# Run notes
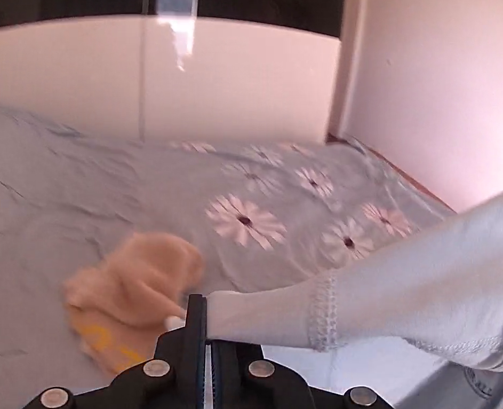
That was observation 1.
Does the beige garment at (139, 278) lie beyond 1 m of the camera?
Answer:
Nope.
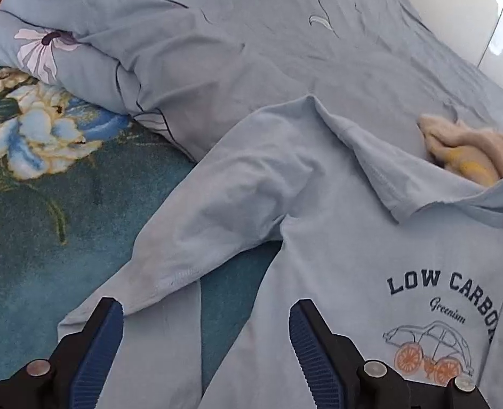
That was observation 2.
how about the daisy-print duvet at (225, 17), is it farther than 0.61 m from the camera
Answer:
Nope.
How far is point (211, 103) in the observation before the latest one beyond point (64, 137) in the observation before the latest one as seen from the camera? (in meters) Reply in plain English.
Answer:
The depth of point (211, 103) in the observation before the latest one minus the depth of point (64, 137) in the observation before the latest one comes out to 0.533 m.
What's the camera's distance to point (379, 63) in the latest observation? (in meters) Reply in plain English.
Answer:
The photo places point (379, 63) in the latest observation at a depth of 0.554 m.
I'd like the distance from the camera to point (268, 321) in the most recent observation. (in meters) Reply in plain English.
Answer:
Seen from the camera, point (268, 321) in the most recent observation lies at a depth of 0.216 m.
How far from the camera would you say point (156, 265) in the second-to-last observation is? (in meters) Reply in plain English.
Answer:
Along the camera's viewing axis, point (156, 265) in the second-to-last observation is 0.617 m out.
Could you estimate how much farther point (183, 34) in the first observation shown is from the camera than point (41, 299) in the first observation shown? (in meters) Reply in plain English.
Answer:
The extra depth of point (183, 34) in the first observation shown over point (41, 299) in the first observation shown is 0.829 m.
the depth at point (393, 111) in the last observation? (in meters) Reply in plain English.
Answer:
From the look of it, point (393, 111) in the last observation is 0.423 m from the camera.
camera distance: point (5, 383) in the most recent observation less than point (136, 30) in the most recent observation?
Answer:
Yep.
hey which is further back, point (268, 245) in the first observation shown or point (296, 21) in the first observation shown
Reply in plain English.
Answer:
Between point (268, 245) in the first observation shown and point (296, 21) in the first observation shown, the greater distance from the camera belongs to point (296, 21) in the first observation shown.
